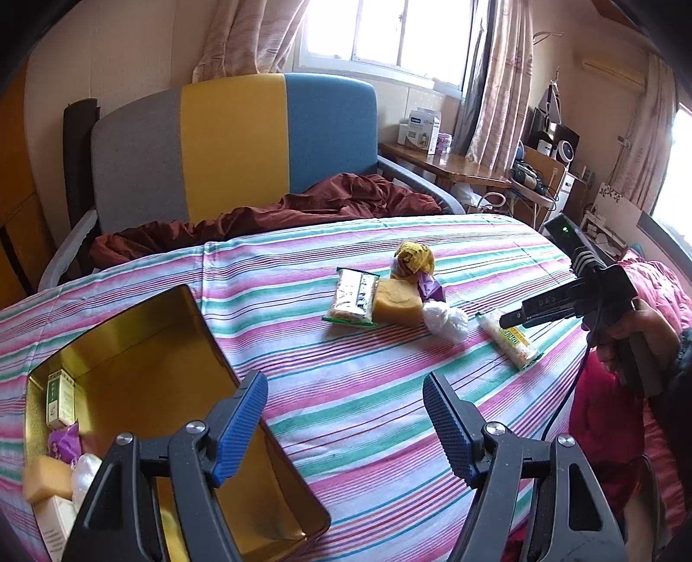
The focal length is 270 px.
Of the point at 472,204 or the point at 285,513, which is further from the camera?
the point at 472,204

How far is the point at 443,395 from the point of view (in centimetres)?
9.2

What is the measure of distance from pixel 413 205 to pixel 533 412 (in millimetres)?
637

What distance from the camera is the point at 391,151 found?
3.774 ft

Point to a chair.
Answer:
[233,138]

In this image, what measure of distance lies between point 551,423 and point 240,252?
51.0cm

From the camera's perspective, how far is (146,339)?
10.26 inches

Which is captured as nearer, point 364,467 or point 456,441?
point 456,441

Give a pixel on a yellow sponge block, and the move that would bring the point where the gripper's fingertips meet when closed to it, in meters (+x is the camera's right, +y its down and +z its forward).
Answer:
(398, 304), offset (0.065, -0.031, 0.177)

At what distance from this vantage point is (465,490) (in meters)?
0.177

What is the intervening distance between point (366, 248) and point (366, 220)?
115mm

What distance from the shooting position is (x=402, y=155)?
3.570 feet

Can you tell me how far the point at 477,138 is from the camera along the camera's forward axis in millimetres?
1271

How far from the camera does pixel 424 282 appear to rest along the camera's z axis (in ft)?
1.110

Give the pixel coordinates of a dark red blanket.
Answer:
[302, 207]

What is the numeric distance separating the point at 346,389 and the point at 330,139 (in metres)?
0.924

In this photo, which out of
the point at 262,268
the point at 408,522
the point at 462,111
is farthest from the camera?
the point at 462,111

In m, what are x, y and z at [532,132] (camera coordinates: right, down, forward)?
(1.693, -1.523, 1.548)

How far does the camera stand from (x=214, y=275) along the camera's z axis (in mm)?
363

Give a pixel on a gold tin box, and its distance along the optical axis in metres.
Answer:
[143, 359], 0.241 metres

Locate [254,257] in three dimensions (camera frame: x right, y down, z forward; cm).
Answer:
(-13.7, -6.8, 39.1)
